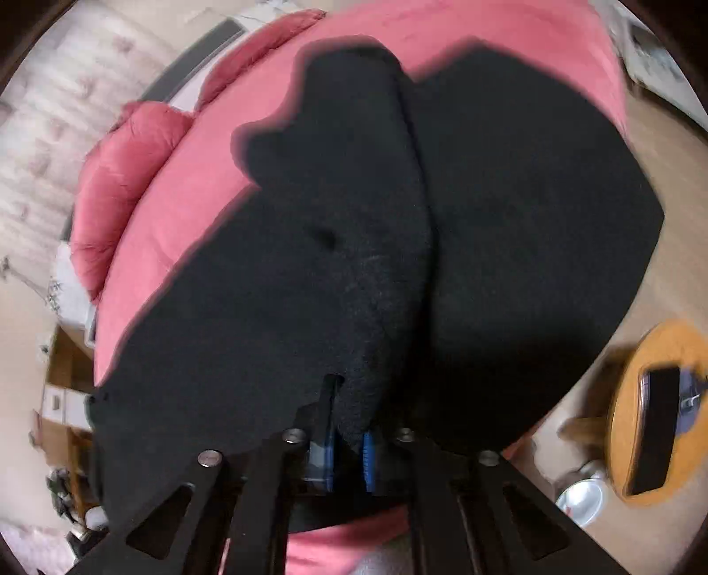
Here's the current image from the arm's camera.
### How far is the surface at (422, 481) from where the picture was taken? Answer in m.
0.057m

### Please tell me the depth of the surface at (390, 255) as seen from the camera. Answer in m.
0.122m

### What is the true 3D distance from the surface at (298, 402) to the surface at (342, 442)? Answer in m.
0.043m

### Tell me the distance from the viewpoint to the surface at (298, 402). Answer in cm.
12.5cm

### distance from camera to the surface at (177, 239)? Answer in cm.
29.3cm

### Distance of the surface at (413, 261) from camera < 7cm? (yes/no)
no

